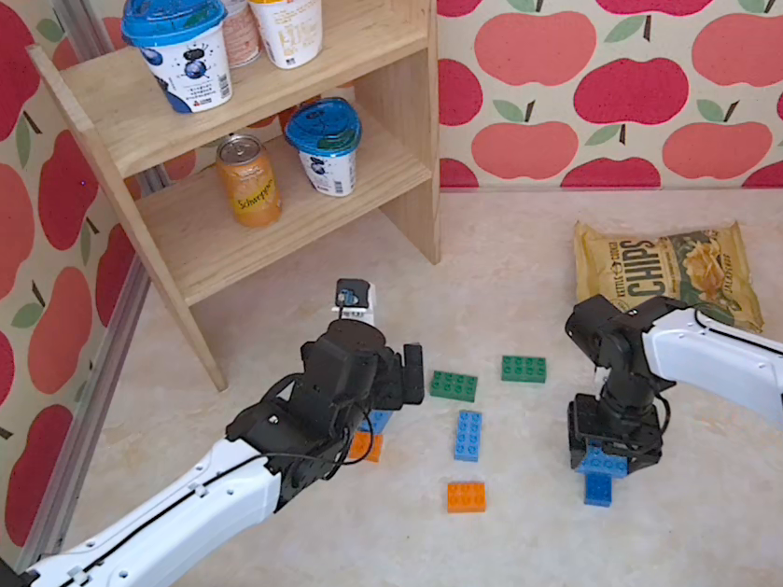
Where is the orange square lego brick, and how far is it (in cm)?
(462, 496), 87.1 cm
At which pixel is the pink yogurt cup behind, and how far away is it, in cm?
(247, 51), 76.0 cm
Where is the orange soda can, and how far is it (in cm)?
(247, 175), 81.8 cm
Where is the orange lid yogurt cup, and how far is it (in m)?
(291, 33), 0.722 m
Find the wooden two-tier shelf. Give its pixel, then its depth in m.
(381, 63), 0.785 m
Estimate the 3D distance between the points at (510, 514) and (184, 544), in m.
0.487
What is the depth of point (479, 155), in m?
1.219
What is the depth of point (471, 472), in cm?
91.0
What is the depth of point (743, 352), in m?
0.589
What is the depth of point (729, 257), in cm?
107.2
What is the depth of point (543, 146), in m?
1.207
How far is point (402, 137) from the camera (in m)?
0.989
